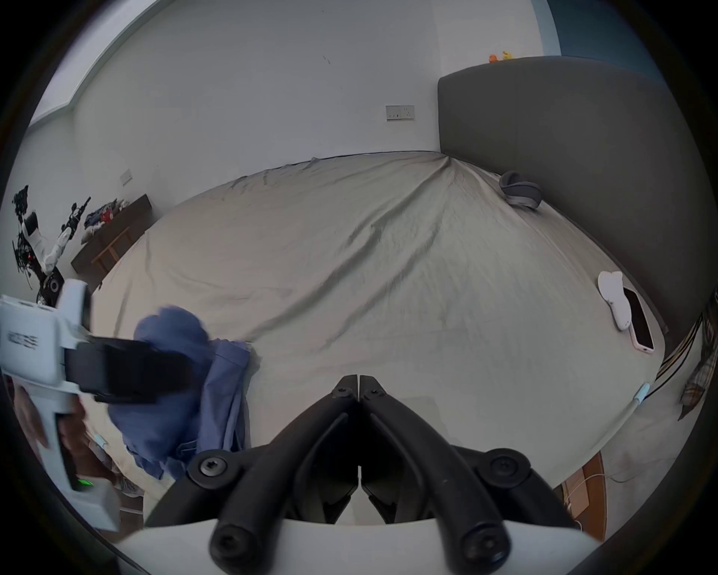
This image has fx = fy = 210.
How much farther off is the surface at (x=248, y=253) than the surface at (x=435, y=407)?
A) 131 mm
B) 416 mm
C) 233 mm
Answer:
C) 233 mm
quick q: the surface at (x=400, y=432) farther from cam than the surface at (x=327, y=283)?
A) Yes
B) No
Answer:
B) No
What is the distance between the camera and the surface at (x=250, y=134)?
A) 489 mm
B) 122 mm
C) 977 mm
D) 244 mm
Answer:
C) 977 mm
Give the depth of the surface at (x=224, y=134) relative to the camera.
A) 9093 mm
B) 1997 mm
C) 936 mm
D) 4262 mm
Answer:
C) 936 mm
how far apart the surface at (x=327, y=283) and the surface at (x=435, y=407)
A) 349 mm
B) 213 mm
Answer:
B) 213 mm
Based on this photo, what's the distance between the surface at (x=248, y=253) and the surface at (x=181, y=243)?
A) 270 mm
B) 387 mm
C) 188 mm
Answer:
B) 387 mm
